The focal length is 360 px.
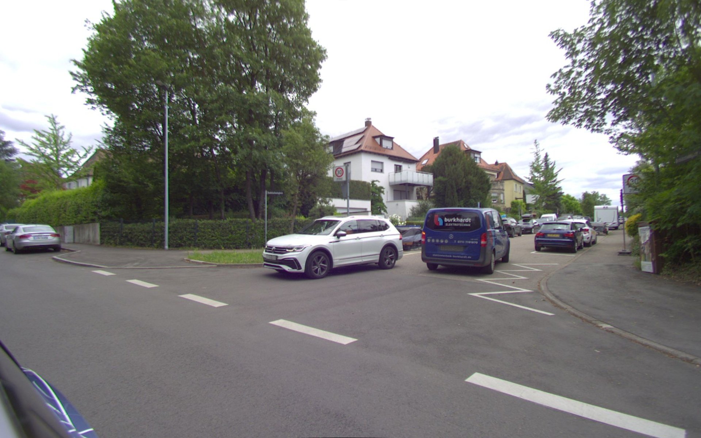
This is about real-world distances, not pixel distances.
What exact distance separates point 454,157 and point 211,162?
28.8 m

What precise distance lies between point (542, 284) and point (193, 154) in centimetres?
1773

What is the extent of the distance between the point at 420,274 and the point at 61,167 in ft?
164

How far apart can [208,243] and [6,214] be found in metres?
40.2

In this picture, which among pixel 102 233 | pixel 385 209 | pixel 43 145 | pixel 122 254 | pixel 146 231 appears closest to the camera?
pixel 122 254

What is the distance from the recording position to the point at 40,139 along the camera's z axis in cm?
4324

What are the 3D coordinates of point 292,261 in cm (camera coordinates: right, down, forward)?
(-131, 105, 910)

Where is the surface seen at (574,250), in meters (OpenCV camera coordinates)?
(11.28, 1.57, 17.88)

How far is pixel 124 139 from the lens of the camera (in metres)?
21.9

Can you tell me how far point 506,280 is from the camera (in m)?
9.24

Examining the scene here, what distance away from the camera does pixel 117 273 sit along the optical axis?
1087 cm

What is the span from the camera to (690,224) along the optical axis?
335 inches

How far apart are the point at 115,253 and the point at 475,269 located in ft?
52.5

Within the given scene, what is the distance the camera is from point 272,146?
21401 mm

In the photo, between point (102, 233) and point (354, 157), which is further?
point (354, 157)

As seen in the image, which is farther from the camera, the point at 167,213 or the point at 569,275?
the point at 167,213

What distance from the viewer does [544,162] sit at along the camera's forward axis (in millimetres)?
69039

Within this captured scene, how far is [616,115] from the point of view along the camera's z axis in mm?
8477

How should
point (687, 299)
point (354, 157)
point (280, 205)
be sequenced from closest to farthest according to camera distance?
point (687, 299) < point (280, 205) < point (354, 157)

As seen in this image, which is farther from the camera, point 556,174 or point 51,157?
point 556,174

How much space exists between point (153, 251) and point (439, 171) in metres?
32.8

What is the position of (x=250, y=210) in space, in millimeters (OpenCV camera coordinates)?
(-6253, -462, 24144)

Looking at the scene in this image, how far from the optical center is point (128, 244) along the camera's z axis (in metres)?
19.7
